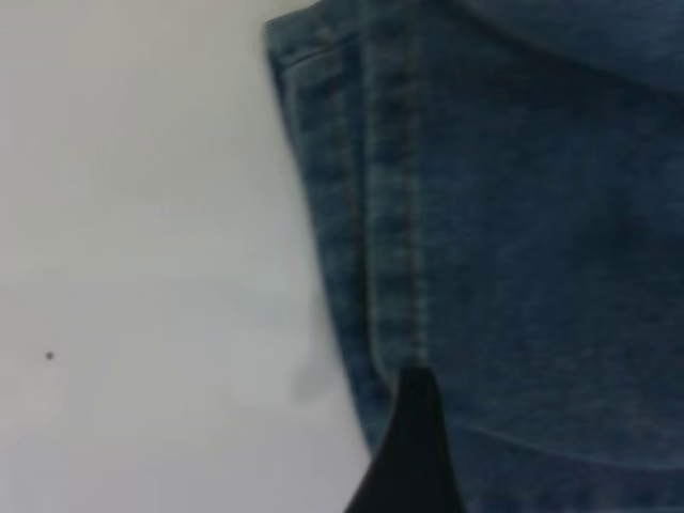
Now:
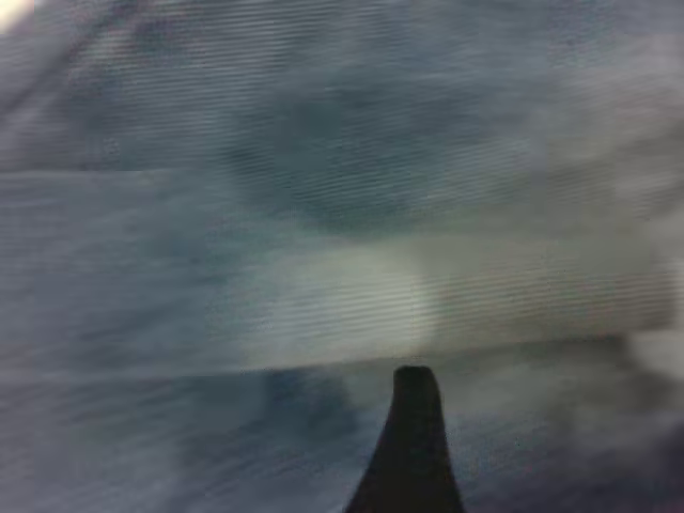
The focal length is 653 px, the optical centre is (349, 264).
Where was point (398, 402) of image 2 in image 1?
on the gripper
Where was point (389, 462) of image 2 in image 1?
on the gripper
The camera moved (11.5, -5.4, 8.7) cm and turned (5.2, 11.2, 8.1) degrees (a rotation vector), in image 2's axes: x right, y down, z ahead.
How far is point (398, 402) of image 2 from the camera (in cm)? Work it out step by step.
In image 1: it moves with the camera, so can't triangulate
Estimated depth ≈ 11.0 cm
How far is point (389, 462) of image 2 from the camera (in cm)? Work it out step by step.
In image 1: it moves with the camera, so can't triangulate
Estimated depth ≈ 9.2 cm
